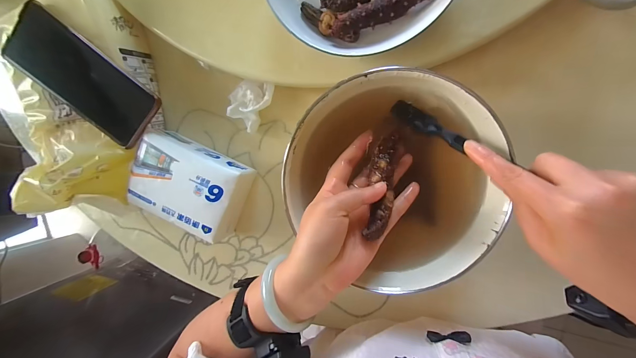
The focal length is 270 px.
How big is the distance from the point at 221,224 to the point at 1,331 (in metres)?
0.961

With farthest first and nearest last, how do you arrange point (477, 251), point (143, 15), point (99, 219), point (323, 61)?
point (99, 219) > point (143, 15) > point (323, 61) > point (477, 251)

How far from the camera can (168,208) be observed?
32.0cm

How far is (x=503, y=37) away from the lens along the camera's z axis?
0.968ft

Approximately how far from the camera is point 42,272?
3.161 ft

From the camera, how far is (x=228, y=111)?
331 millimetres

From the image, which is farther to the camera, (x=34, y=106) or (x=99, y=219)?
(x=99, y=219)

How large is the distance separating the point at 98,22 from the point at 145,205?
0.674ft

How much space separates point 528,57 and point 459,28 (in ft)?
0.307

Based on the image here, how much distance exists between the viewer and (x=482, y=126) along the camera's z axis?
0.794ft

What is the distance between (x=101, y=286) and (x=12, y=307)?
20.1cm

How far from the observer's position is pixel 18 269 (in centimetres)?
83.7

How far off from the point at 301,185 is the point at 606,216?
0.231m

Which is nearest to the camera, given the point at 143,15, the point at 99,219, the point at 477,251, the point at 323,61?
the point at 477,251

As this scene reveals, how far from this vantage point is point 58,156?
0.320 m

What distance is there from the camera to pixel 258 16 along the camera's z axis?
29.2cm

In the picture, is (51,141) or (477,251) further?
(51,141)

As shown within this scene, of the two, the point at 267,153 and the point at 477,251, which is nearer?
the point at 477,251

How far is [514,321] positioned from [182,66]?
543 mm

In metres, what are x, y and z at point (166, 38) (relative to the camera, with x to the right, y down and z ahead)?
(-0.181, -0.168, 0.328)

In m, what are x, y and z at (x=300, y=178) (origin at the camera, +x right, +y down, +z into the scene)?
(-0.019, -0.001, 0.287)

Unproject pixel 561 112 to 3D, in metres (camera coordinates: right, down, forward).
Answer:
(0.260, -0.071, 0.293)

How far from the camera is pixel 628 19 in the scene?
0.274 m
